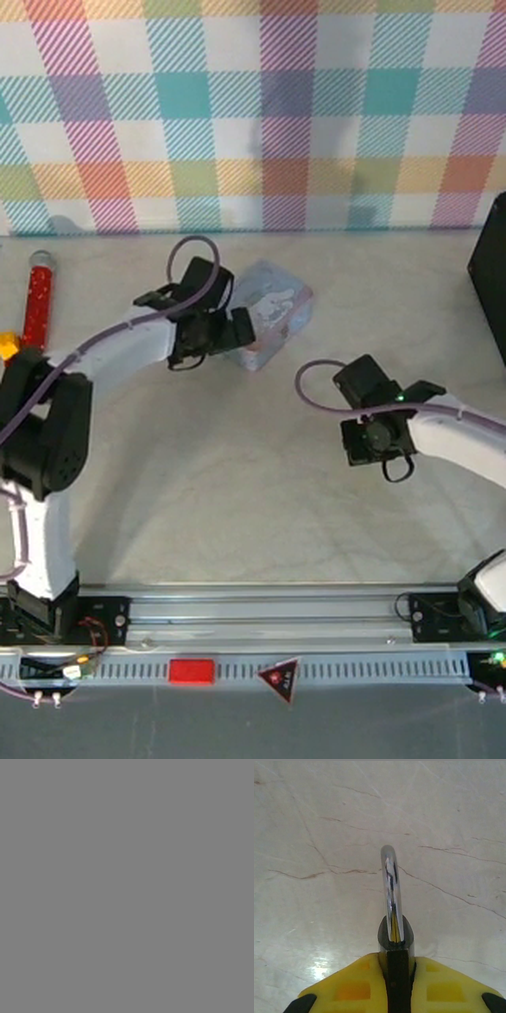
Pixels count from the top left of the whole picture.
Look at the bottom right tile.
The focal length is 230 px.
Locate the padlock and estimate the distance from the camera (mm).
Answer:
(393, 918), 77 mm

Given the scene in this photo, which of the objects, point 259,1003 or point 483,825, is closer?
point 483,825

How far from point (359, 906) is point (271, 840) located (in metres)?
0.057

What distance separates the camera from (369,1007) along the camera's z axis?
0.059 metres

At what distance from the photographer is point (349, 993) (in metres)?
0.071

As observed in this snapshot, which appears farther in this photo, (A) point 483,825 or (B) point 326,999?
(A) point 483,825

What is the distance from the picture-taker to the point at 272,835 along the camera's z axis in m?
0.120

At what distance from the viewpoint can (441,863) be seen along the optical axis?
0.117m

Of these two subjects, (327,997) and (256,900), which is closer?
(327,997)

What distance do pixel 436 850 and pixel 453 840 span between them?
11mm

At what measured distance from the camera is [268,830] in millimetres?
120

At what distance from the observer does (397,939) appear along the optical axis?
7.6cm

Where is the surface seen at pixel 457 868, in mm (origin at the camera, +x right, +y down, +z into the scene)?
(41, -10, 117)

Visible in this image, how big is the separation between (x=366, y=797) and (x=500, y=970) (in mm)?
121

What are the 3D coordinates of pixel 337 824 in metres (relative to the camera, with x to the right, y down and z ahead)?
(-0.022, -0.032, 0.117)

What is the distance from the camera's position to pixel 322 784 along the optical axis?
0.114 metres

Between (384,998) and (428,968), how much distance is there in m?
0.022

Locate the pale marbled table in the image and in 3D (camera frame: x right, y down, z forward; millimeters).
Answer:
(489, 832), at (57, -28, 113)

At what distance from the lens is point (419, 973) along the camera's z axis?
0.248ft
